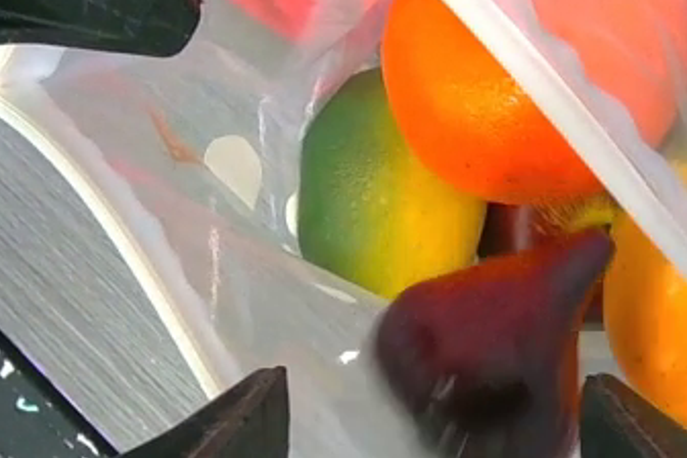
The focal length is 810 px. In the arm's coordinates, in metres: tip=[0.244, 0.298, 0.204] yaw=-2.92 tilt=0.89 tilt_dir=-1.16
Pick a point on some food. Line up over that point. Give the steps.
Food: at (383, 221)
Spot straight below the gripper: (540, 332)
Gap right in the image ≈ -0.033 m
Gap up in the image ≈ 0.037 m
Image right, in the arm's axes = (cos(yaw), sin(yaw)) = (cos(-2.92), sin(-2.92)) = (-0.976, -0.220)
Image up, in the arm's axes = (-sin(yaw), cos(yaw)) = (0.220, -0.976)
Move = gap right × image right + gap up × image up = -0.033 × (-0.976, -0.220) + 0.037 × (0.220, -0.976) = (0.040, -0.029) m
New position = tip + move = (0.244, 0.298) + (0.040, -0.029) = (0.284, 0.269) m
Distance to move = √(0.040² + (-0.029)²) = 0.049 m
Already lined up (within 0.02 m)? 0.049 ≥ 0.02, so no
